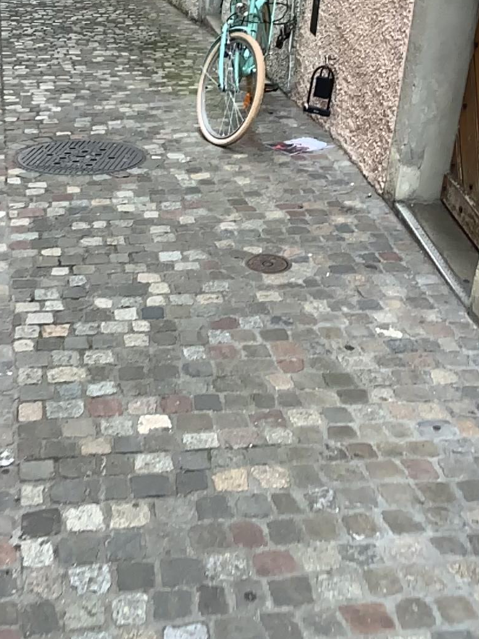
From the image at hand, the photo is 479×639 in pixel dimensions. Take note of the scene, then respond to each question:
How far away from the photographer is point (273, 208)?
14.6 ft

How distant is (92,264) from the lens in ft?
12.7

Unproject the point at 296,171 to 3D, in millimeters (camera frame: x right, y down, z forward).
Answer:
(285, -736, 4906)

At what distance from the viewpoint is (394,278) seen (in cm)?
386

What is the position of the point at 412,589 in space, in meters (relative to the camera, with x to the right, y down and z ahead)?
(0.38, 0.60, 2.31)

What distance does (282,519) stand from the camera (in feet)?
8.23

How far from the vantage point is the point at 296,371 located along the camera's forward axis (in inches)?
126

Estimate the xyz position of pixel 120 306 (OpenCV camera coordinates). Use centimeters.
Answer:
(-43, -5, 356)

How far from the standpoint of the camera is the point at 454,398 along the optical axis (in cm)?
309

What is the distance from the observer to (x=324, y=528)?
8.15ft

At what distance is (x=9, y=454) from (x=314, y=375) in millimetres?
1016

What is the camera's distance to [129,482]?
2622 mm

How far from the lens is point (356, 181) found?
15.7ft
